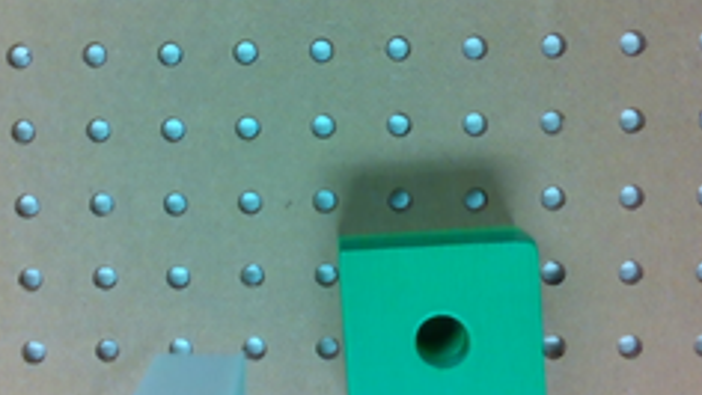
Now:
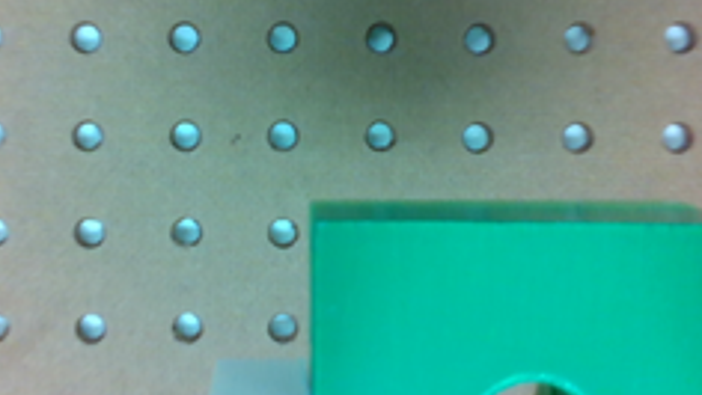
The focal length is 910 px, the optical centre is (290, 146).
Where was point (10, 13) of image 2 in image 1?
[116, 112]
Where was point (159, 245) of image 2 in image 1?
[231, 285]
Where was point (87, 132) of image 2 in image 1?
[175, 200]
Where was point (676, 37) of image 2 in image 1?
[628, 119]
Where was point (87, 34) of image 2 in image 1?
[174, 125]
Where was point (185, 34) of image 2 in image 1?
[248, 124]
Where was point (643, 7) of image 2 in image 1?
[602, 97]
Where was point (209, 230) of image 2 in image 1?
[269, 273]
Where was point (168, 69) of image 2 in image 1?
[235, 152]
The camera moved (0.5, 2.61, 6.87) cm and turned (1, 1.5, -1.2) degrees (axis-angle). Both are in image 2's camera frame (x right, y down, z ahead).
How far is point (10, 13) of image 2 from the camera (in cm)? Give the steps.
Match in image 1: (116, 112)
Lens distortion: small
Corrected for the turn = (116, 112) rotated by (-1, -1.5, 1.2) degrees = (92, 124)
Disparity in y = 124 - 13 = 111 px
Pixels from centre = 124 - 146 = -22 px
Depth = (focal length × move down - pixels from centre × move ahead) / disparity = (910 × 2.61 - (-22) × 6.87) / 111 = (2375.1 - (-151.14)) / 111 = 2526.24 / 111 = 22.8 cm
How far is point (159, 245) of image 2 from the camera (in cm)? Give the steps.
Match in image 1: (231, 285)
Lens distortion: small
Corrected for the turn = (231, 285) rotated by (-1, -1.5, 1.2) degrees = (204, 300)
Disparity in y = 300 - 245 = 55 px
Pixels from centre = 300 - 146 = 154 px
Depth = (focal length × move down - pixels from centre × move ahead) / disparity = (910 × 2.61 - 154 × 6.87) / 55 = (2375.1 - 1057.98) / 55 = 1317.12 / 55 = 23.9 cm
